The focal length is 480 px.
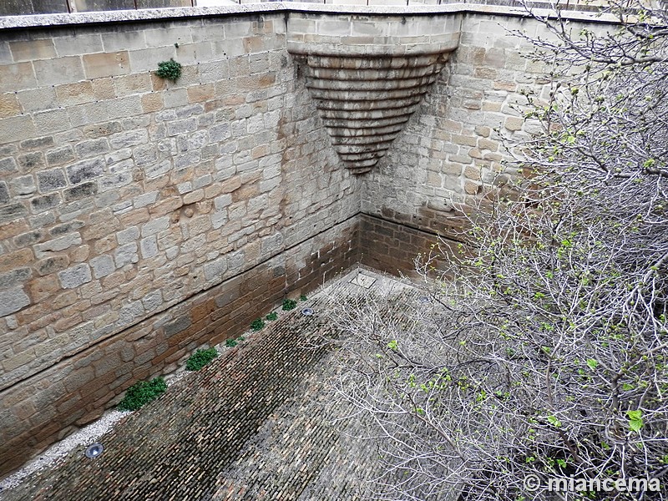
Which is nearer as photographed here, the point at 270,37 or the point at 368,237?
the point at 270,37

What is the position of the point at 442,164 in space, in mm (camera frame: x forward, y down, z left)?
(6484, -1149, -1463)

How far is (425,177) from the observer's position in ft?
22.0

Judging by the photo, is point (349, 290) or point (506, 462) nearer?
point (506, 462)

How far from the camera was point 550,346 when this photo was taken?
3.31m

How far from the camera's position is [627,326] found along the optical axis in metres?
2.70

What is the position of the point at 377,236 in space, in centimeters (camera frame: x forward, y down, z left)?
(757, -22, -67)

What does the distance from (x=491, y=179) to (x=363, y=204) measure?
204 cm

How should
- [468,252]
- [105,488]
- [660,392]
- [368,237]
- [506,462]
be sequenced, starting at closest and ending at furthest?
[660,392], [506,462], [105,488], [468,252], [368,237]

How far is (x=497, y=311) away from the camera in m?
3.94

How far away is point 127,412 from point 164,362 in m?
0.64

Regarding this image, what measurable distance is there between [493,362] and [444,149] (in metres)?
3.41

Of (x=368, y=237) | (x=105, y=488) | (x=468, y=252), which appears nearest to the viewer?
(x=105, y=488)

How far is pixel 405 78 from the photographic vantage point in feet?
18.4

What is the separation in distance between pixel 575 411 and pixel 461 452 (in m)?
0.76

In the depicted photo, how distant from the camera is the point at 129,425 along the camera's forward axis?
4781 mm

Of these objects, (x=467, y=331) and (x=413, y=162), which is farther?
(x=413, y=162)

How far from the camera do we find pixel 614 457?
9.16 feet

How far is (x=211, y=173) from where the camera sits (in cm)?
499

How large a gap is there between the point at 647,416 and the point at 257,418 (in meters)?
3.47

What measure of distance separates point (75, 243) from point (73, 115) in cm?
107

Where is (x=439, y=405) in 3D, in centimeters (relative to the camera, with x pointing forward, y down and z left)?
(454, 146, -99)

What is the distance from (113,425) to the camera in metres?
4.79
